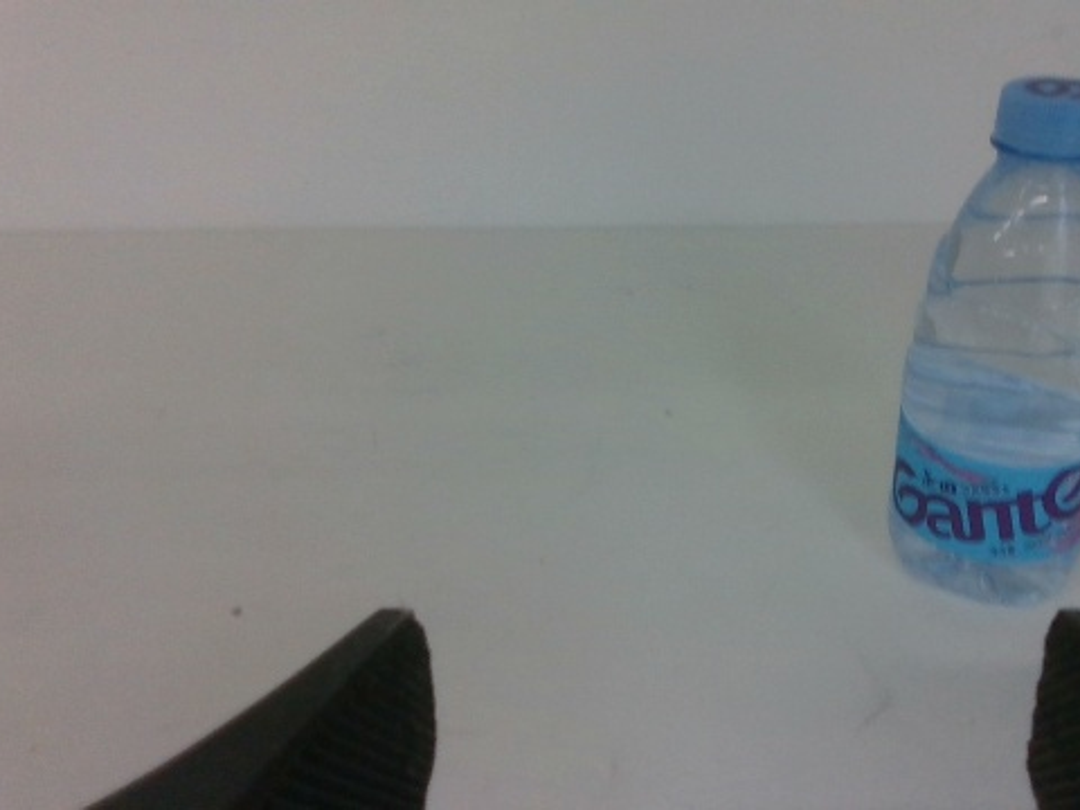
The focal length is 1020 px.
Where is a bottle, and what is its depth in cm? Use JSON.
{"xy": [1015, 352], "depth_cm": 29.3}
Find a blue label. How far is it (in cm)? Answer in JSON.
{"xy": [995, 514], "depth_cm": 31.6}
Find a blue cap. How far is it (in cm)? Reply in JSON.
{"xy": [1056, 122], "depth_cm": 26.3}
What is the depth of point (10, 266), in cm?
58.2
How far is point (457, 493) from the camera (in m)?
0.398
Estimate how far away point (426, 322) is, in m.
0.523
